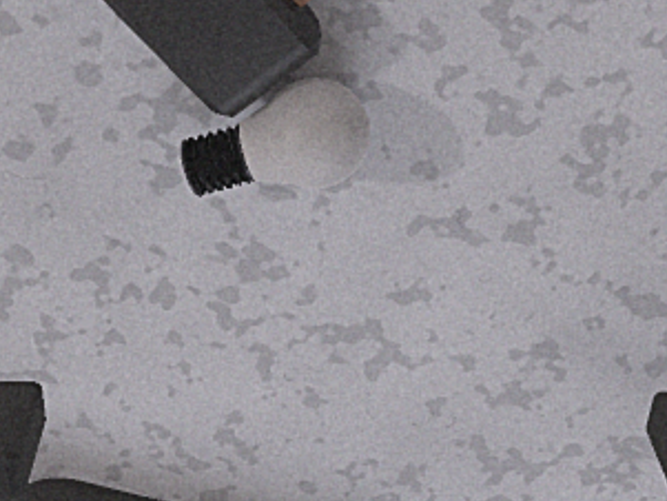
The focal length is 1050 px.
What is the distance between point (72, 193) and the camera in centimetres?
21.6

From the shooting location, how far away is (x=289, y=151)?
19.0 cm

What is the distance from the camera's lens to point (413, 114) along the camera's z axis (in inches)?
8.20

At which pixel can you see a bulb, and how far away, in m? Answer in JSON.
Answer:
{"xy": [284, 140], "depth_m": 0.189}

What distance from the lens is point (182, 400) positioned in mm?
250

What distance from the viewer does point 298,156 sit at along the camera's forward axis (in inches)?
7.45
